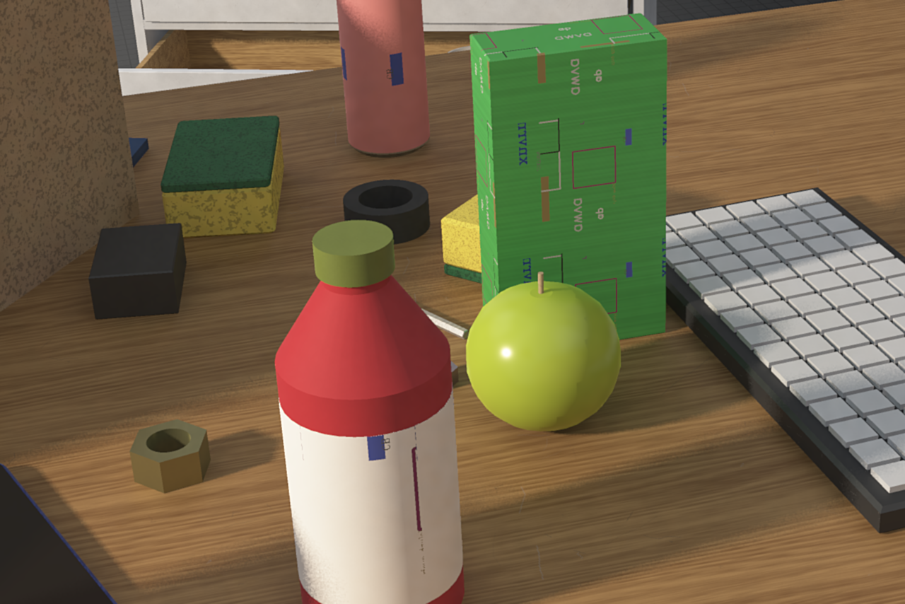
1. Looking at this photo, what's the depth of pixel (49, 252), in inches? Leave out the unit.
39.7
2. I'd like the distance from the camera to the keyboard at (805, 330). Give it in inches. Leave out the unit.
34.6
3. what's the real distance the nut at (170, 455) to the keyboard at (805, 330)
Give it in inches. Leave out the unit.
12.4
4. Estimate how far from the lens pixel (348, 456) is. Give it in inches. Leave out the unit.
26.2
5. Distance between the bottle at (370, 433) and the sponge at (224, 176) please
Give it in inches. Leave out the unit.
16.0
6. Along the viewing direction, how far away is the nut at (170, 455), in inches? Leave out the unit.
31.8
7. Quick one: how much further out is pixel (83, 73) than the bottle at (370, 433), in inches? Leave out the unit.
13.7
